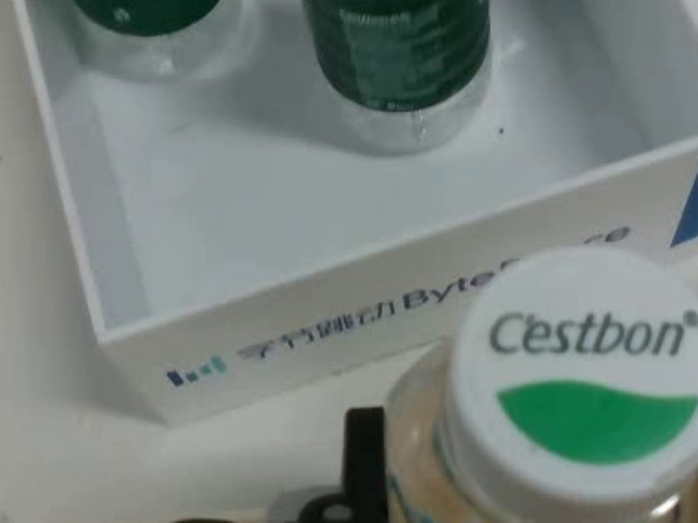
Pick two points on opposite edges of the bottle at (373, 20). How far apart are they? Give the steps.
True size ~ 5.6 cm
Edges: (309, 23), (487, 17)
Size in the image = sqrt((487 - 309)**2 + (23 - 17)**2) = 178 px
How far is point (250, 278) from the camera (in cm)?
39.1
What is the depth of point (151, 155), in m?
0.412
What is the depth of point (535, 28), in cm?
41.7
